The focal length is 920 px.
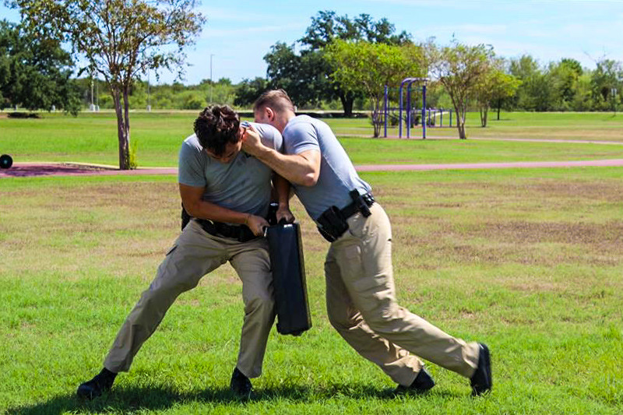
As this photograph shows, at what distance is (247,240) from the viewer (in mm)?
5332

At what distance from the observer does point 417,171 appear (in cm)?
2456

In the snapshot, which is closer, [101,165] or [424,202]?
[424,202]

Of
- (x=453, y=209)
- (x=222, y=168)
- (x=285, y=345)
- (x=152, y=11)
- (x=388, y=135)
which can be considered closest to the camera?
(x=222, y=168)

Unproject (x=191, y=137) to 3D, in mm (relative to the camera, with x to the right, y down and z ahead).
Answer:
(-675, -393, 5156)

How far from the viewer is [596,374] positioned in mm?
5672

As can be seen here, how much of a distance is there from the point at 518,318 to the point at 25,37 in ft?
77.4

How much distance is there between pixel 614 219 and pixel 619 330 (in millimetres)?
7587

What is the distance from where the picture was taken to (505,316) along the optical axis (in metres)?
7.50

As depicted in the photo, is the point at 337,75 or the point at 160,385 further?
the point at 337,75

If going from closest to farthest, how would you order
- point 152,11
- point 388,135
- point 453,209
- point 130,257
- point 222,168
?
point 222,168
point 130,257
point 453,209
point 152,11
point 388,135

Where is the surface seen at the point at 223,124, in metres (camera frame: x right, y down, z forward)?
(-0.46, -0.43, 4.79)

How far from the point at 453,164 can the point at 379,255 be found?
74.7 feet

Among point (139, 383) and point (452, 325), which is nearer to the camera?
point (139, 383)

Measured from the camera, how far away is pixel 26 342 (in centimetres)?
651

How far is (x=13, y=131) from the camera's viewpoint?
52.1 meters

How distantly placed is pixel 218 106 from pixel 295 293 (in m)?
1.12

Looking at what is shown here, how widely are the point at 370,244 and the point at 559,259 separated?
5819mm

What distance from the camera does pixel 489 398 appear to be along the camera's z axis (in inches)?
203

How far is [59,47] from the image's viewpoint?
2647cm

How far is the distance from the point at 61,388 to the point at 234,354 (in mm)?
1230

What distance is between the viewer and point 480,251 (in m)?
10.9

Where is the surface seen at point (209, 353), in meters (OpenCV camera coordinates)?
(-0.69, 0.99, 6.19)
